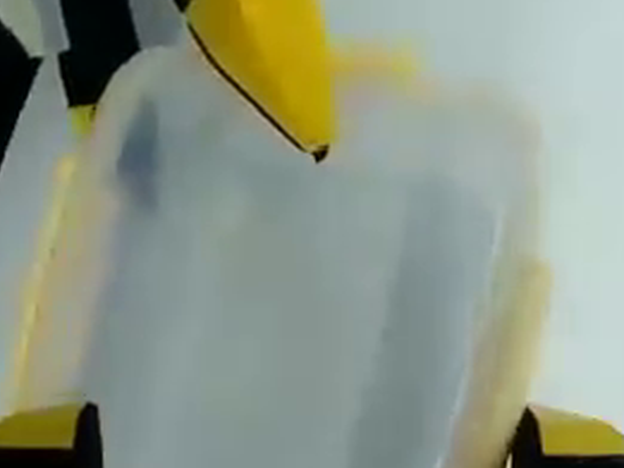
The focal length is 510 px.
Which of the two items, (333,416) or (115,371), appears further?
(115,371)

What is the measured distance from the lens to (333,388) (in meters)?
0.191

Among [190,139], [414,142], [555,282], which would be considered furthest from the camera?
[190,139]

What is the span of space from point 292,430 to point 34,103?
237 mm

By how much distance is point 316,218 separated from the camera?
207 millimetres

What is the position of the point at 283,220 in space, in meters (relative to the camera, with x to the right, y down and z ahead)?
(-0.012, -0.005, 0.210)

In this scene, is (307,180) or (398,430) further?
(307,180)

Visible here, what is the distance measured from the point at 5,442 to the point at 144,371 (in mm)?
135

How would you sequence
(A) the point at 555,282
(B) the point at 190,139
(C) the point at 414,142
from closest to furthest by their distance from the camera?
(A) the point at 555,282 < (C) the point at 414,142 < (B) the point at 190,139

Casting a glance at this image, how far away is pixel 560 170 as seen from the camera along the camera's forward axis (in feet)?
0.604

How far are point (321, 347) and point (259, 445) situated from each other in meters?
0.049

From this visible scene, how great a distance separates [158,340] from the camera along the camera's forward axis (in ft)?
0.703

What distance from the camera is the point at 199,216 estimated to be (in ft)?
0.723

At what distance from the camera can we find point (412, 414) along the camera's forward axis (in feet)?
0.594

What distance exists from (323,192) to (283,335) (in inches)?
2.40

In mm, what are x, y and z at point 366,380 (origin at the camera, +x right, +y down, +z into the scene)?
(21, 57, 188)

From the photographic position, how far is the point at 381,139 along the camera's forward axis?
20.6cm

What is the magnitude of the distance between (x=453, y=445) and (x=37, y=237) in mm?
227

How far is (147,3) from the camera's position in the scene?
0.258 m

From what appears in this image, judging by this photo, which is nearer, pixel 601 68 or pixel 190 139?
pixel 601 68

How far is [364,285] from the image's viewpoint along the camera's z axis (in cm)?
19.6

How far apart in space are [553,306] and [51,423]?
0.169m

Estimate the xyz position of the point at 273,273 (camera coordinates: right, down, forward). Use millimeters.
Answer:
(-16, 16, 207)
